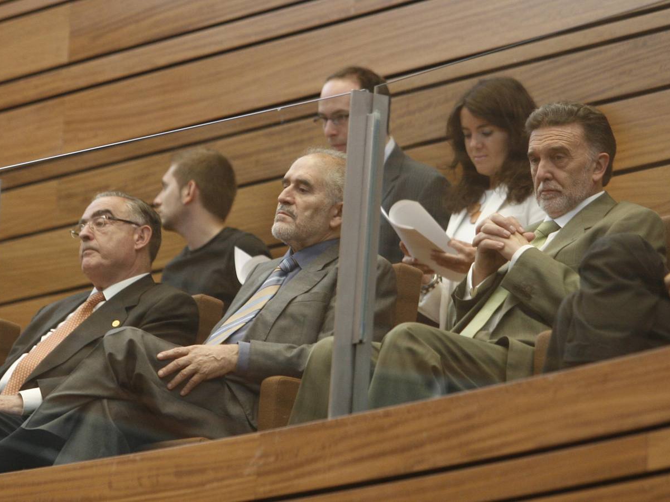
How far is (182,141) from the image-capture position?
18.7 ft

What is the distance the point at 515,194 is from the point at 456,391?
47 cm

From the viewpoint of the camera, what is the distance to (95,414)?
5.60m

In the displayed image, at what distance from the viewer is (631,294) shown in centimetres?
436

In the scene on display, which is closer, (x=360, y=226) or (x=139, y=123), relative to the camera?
(x=360, y=226)

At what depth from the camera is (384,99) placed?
5.12 m

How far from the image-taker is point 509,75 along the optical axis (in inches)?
188

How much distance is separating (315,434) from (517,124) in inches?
27.7

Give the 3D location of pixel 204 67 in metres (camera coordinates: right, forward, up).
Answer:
(-0.50, 9.78, 0.70)

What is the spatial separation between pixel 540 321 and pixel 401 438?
370 mm

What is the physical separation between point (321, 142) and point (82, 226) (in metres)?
1.14

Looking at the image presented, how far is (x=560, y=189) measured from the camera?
4.86 meters

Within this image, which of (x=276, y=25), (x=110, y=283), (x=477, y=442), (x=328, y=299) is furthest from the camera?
(x=276, y=25)

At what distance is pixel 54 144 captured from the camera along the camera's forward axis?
10325mm

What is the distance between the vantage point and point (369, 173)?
5133mm

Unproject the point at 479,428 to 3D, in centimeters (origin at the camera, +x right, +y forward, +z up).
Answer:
(25, 442, -31)

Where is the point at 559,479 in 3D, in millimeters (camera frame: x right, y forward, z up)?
(363, 4135, -370)

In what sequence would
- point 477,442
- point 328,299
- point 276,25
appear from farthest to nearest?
point 276,25
point 328,299
point 477,442

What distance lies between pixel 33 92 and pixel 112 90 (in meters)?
0.57

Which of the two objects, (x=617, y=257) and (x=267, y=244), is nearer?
(x=617, y=257)

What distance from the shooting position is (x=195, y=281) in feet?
19.6

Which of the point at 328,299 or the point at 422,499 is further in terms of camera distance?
the point at 328,299

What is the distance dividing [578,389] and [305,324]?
4.81ft
